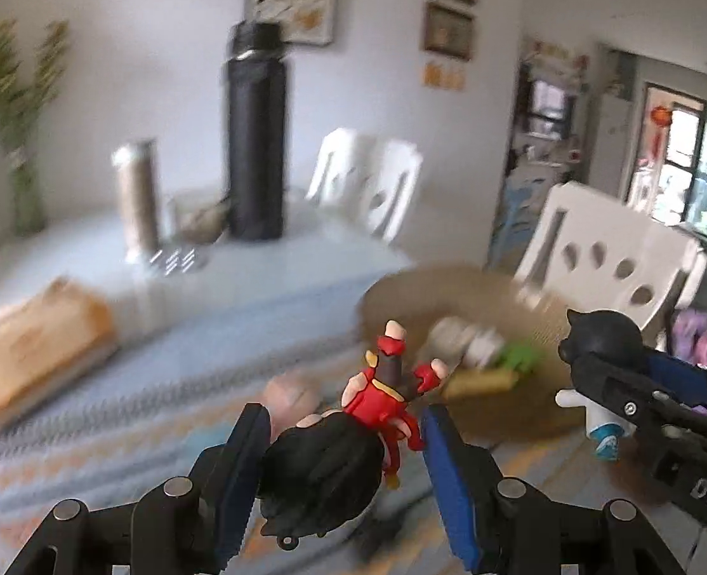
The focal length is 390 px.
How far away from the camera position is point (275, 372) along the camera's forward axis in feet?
1.251

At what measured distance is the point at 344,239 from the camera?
723mm

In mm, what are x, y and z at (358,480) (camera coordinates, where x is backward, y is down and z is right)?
(-95, 51, 2)

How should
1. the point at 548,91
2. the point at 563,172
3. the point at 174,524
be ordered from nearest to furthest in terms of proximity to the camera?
the point at 174,524 → the point at 548,91 → the point at 563,172

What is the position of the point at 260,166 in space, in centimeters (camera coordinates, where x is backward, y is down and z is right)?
(-60.0, -19.6, -14.9)

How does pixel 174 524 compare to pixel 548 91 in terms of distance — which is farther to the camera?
pixel 548 91

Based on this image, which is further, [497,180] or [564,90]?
[564,90]

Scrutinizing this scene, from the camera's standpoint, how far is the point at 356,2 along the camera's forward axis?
0.965 metres

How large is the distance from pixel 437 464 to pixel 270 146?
1.911 feet

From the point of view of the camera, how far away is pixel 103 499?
221mm

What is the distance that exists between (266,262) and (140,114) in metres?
0.586

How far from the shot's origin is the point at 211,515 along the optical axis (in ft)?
0.217

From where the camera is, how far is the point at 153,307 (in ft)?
1.516

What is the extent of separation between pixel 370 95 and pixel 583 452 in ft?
3.798

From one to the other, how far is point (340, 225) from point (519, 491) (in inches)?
29.09

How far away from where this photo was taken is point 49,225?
2.396ft

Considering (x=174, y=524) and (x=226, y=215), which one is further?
(x=226, y=215)

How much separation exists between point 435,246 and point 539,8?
3.447 metres

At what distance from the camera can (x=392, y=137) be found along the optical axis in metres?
1.269

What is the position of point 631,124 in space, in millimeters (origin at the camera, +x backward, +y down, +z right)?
(-3792, -2170, 3590)

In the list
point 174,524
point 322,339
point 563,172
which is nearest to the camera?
point 174,524

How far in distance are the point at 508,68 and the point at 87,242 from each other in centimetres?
165.7

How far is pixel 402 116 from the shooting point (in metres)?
1.252
